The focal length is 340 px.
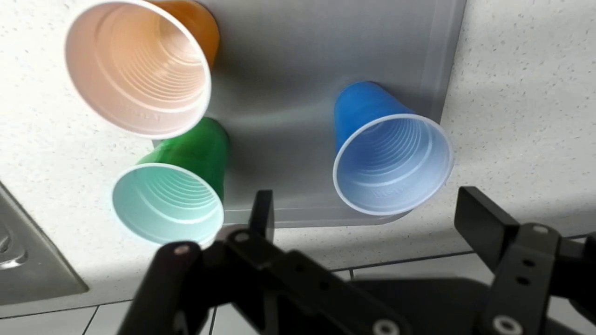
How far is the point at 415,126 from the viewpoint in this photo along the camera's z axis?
0.301 m

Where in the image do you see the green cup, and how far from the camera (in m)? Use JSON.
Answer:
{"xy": [205, 148], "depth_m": 0.312}

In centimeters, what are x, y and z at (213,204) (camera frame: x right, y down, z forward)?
(-8.5, 3.9, 32.8)

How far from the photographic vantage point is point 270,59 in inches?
13.05

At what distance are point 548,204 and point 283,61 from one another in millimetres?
389

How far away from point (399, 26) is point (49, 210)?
470 millimetres

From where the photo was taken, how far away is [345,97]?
329mm

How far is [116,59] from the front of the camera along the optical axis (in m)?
0.256

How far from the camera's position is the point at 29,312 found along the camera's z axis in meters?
0.553

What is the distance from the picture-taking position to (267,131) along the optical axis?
0.376 metres

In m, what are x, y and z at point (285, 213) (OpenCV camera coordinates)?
(-0.021, 0.064, 0.438)

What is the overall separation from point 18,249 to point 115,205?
324mm

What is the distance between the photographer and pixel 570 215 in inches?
17.94

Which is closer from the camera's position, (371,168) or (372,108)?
(372,108)

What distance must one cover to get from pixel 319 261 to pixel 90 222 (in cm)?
31.5

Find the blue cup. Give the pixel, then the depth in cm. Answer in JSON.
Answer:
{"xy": [362, 104], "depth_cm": 28.1}

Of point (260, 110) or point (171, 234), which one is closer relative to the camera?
point (171, 234)

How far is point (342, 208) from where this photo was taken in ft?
1.437
